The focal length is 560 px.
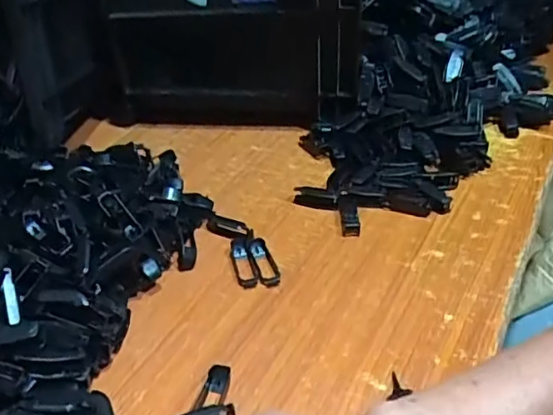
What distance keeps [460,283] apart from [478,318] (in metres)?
0.040

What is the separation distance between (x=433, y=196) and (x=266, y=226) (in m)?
0.171

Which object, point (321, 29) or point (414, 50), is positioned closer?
point (321, 29)

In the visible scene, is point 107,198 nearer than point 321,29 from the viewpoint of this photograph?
Yes

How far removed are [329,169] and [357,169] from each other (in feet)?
0.115

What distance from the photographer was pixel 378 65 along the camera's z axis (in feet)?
2.215

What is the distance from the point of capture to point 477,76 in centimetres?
68.5

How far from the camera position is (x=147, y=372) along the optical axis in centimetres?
43.4

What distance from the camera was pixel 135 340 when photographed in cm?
45.9

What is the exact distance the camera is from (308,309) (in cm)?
47.8

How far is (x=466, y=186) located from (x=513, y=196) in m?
0.046

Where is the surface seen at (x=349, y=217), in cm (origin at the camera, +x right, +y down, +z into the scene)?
(7.1, 1.0, 54.6)

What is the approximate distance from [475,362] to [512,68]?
0.456 meters

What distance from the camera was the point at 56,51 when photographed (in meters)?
0.602

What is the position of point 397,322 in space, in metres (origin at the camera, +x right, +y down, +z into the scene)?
(0.099, 0.093, 0.461)

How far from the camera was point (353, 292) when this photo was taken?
1.600 ft

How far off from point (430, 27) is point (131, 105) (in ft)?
1.301

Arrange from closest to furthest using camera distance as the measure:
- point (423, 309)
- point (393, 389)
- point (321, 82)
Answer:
point (393, 389) → point (423, 309) → point (321, 82)

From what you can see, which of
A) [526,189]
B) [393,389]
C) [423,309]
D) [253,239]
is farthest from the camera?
[526,189]

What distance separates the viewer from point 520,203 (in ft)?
1.876

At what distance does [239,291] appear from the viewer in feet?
1.620

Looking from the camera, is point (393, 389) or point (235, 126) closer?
point (393, 389)

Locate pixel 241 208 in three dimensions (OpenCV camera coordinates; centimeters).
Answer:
(-3.7, 0.1, 58.8)
